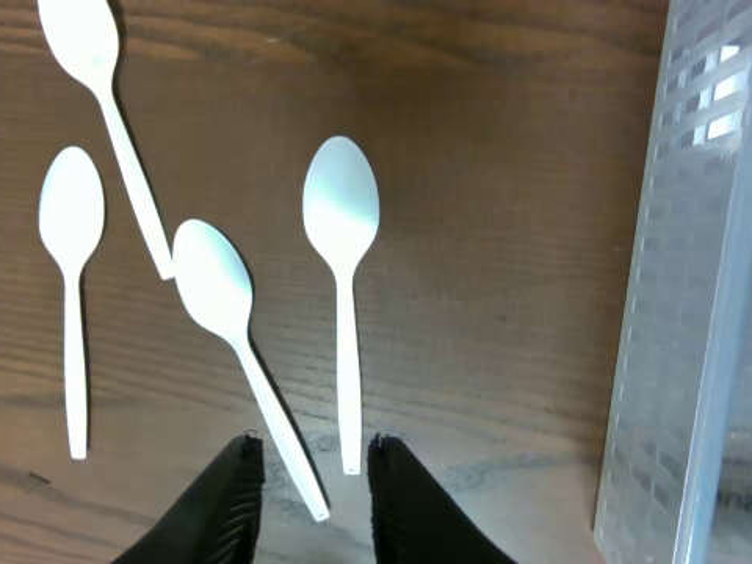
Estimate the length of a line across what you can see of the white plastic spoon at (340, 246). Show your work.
Physical size ~ 15.4 cm
Endpoints: (340, 137), (340, 442)
Size in the image = 442 - 137 = 305 px
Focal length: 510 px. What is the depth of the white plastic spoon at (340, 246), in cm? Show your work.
Depth = focal length * physical size / size in the image = 510 * 15.4 / 305 = 25.8 cm
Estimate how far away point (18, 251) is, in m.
0.28
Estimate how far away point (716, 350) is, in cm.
15.4
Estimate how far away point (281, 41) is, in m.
0.25
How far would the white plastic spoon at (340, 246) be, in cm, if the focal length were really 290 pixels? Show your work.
Depth = focal length * physical size / size in the image = 290 * 15.4 / 305 = 14.6 cm
